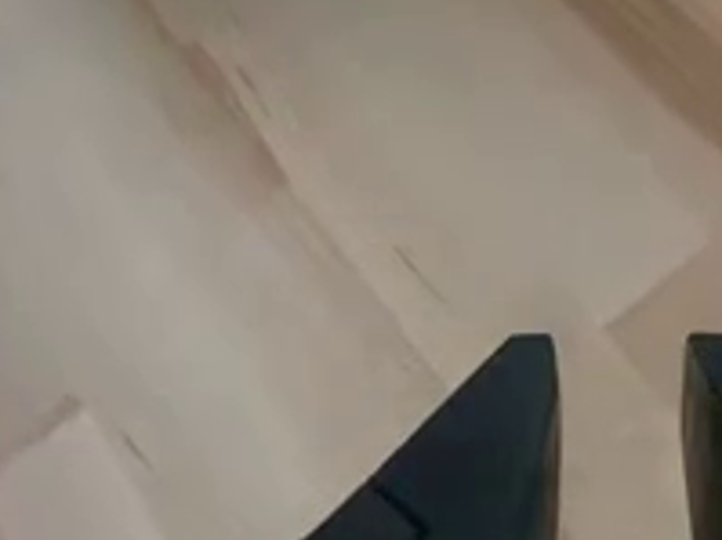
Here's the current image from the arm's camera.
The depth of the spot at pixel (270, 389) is 376 millimeters.
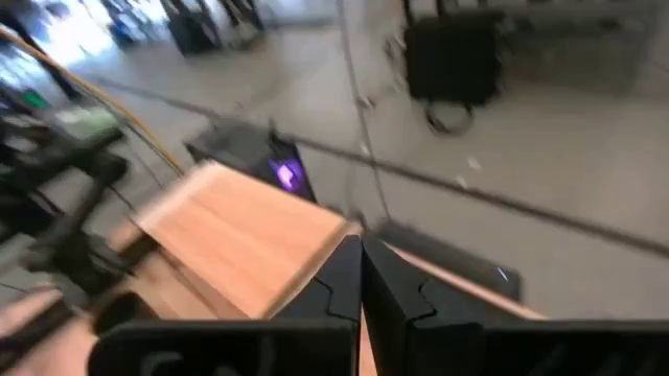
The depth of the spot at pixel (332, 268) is 81 millimeters.
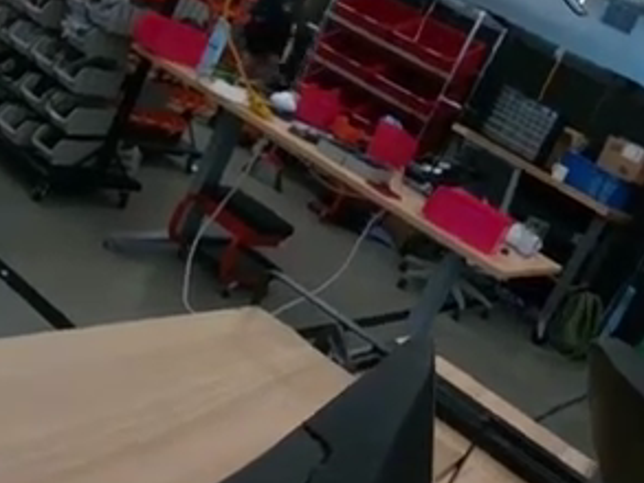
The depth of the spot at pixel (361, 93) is 4827 millimeters.
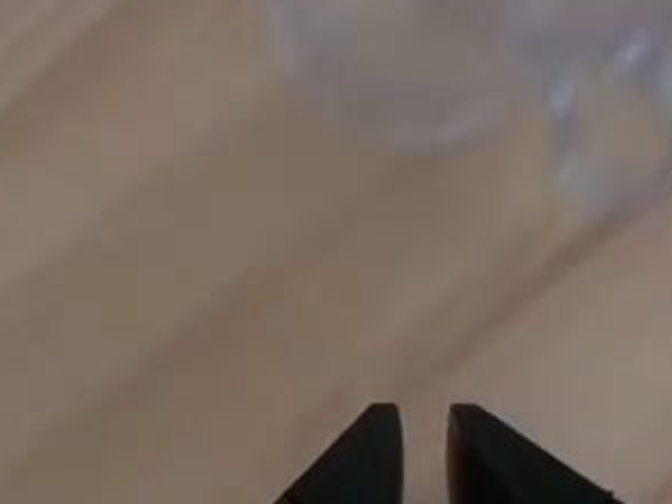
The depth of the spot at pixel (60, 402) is 169 millimeters.
